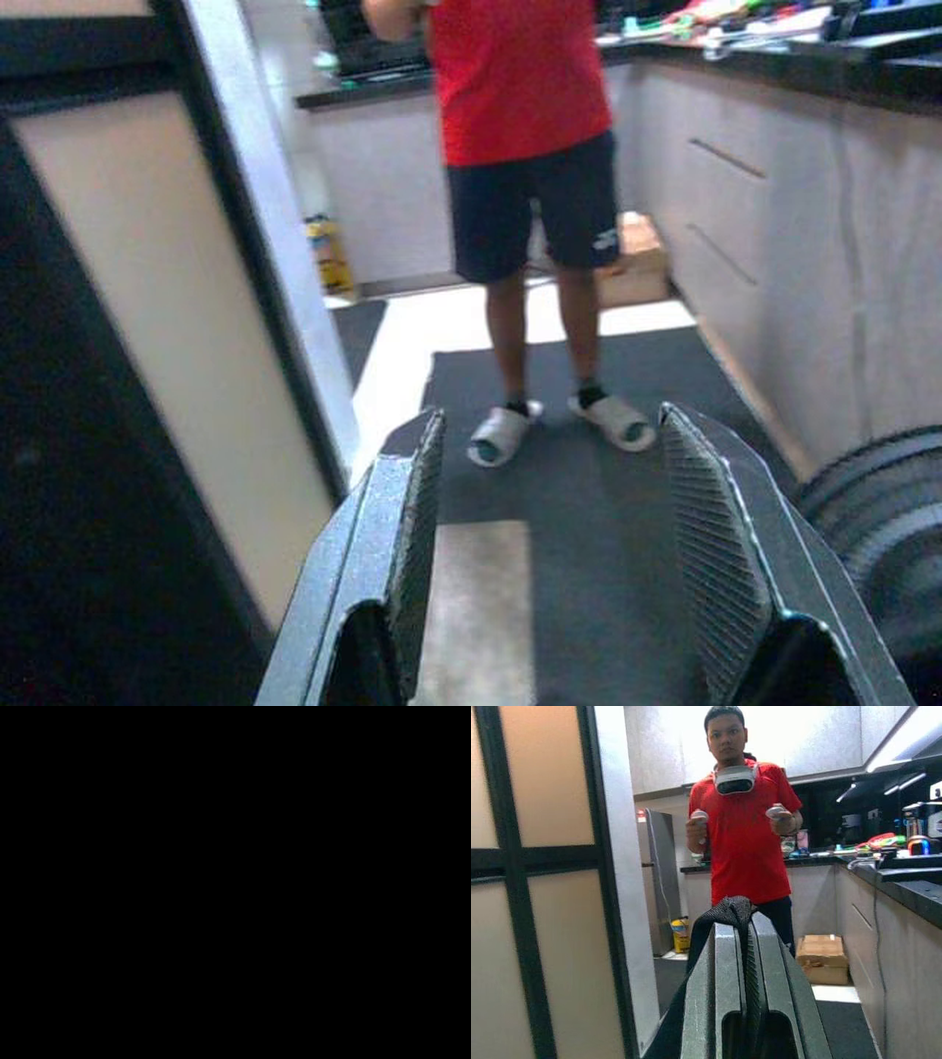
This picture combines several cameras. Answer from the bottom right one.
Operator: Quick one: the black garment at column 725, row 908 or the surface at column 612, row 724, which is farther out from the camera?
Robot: the surface at column 612, row 724
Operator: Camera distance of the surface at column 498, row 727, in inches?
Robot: 31.3 inches
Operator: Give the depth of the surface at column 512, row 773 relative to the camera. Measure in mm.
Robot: 828 millimeters
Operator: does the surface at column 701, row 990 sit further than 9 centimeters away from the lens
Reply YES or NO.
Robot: NO
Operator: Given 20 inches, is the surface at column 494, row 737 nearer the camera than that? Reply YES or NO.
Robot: NO
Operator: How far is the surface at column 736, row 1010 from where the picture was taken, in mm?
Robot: 70 millimeters
